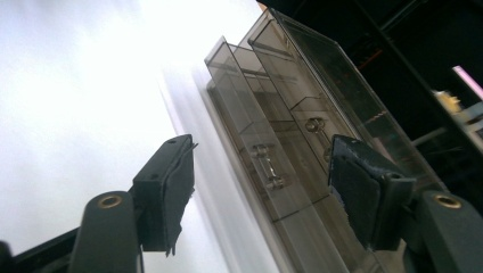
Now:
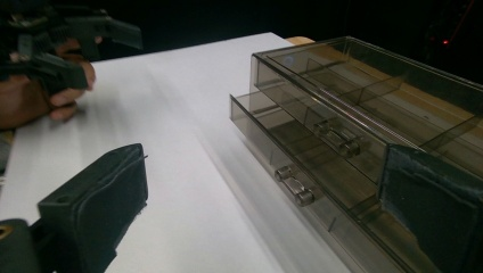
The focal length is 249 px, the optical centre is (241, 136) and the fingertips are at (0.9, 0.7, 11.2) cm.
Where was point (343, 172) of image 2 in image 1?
[303, 156]
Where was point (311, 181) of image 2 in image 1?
[286, 167]
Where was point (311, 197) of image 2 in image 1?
[281, 183]
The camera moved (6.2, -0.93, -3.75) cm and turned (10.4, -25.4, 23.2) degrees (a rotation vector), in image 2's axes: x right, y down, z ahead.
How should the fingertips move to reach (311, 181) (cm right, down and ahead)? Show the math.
Match in image 1: (286, 167)
Lens distortion: small
Without the rotation = (286, 167) rotated by (-10.4, 25.4, -23.2) degrees = (444, 174)
Parallax in x = 444 - 311 = 133 px
Pixels from centre = 444 - 241 = 203 px
Depth = (focal length · move right - pixels from centre · move ahead) / parallax = (249 · 6.2 - 203 · (-3.75)) / 133 = (1543.8 - (-761.25)) / 133 = 2305.05 / 133 = 17.3 cm
Right of the camera = (x - centre x) · depth / focal length = (311 - 241) · 17.3 / 249 = 4.9 cm
Down from the camera = (y - centre y) · depth / focal length = (181 - 136) · 17.3 / 249 = 3.1 cm
From the fingertips = (right, down, depth) - fingertips = (4.9, 3.1, 17.3) - (0.9, 0.7, 11.2) = (4.0, 2.4, 6.1) cm
If I closed now, would that point be between the fingertips? no
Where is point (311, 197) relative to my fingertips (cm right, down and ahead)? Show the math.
Match in image 1: (281, 183)
Lens distortion: small
Without the rotation = (281, 183) rotated by (-10.4, 25.4, -23.2) degrees = (448, 196)
Parallax in x = 448 - 311 = 137 px
Pixels from centre = 448 - 241 = 207 px
Depth = (focal length · move right - pixels from centre · move ahead) / parallax = (249 · 6.2 - 207 · (-3.75)) / 137 = (1543.8 - (-776.25)) / 137 = 2320.05 / 137 = 16.9 cm
Right of the camera = (x - centre x) · depth / focal length = (311 - 241) · 16.9 / 249 = 4.8 cm
Down from the camera = (y - centre y) · depth / focal length = (197 - 136) · 16.9 / 249 = 4.1 cm
From the fingertips = (right, down, depth) - fingertips = (4.8, 4.1, 16.9) - (0.9, 0.7, 11.2) = (3.9, 3.4, 5.7) cm
If I closed now, would that point be between the fingertips? no
